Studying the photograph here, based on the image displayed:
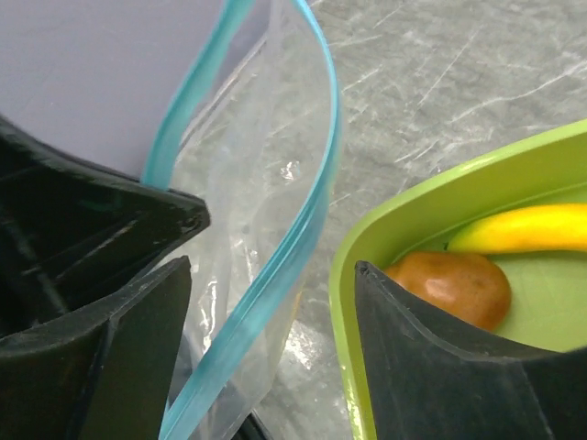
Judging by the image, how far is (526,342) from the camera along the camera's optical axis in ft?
0.923

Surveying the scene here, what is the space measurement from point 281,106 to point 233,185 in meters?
0.101

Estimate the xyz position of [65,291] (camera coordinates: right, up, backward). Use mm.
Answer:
(-88, -27, -151)

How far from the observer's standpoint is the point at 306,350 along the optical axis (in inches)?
13.87

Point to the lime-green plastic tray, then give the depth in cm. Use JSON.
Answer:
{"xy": [475, 171], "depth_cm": 25.4}

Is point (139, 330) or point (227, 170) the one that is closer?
point (139, 330)

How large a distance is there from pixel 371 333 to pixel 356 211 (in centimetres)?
25.4

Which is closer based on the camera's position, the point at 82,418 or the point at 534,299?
the point at 82,418

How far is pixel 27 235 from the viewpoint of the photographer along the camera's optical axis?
0.136 m

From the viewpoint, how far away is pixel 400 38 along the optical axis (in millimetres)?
393

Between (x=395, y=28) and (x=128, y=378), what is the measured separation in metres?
0.408

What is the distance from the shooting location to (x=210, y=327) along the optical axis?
0.403 meters

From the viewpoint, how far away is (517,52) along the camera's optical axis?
341 millimetres

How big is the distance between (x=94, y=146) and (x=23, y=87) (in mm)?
101

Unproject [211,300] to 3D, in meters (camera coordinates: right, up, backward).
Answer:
(-0.085, -0.083, -0.410)

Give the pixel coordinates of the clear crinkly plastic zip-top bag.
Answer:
(256, 183)

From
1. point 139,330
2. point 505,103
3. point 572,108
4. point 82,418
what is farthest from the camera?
point 505,103

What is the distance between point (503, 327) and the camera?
0.289 m

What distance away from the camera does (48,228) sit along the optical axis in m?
0.142
